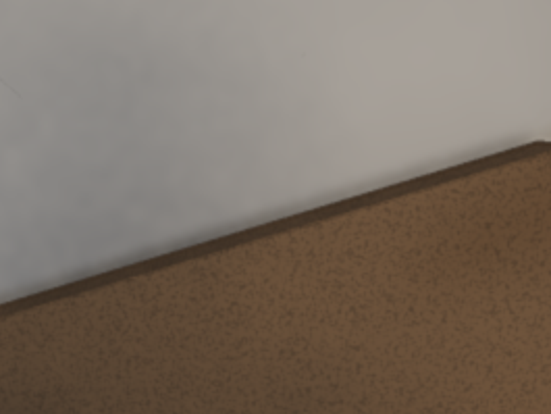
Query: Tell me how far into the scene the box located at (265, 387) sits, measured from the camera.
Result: 19.0cm.
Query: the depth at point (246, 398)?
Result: 19.1cm.
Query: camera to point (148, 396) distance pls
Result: 19.2cm.
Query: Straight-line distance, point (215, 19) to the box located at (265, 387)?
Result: 11.7cm.
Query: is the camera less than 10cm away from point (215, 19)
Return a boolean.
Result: False
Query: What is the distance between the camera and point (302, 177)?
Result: 21.6cm.
